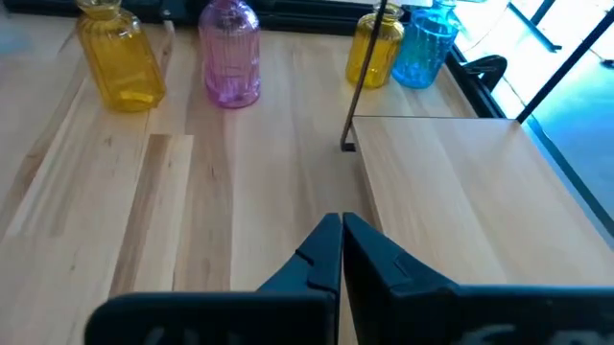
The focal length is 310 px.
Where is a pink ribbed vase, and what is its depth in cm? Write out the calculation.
Pixel: (228, 28)
Endpoints: (203, 54), (259, 53)
Size in pixels = √((259 - 203)² + (54 - 53)²) = 56 px
True size ≈ 5.8 cm
Depth = focal length · true size / size in pixels = 310 · 5.8 / 56 = 32.1 cm
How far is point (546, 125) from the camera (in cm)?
191.6
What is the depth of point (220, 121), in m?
0.352
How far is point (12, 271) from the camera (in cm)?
23.0
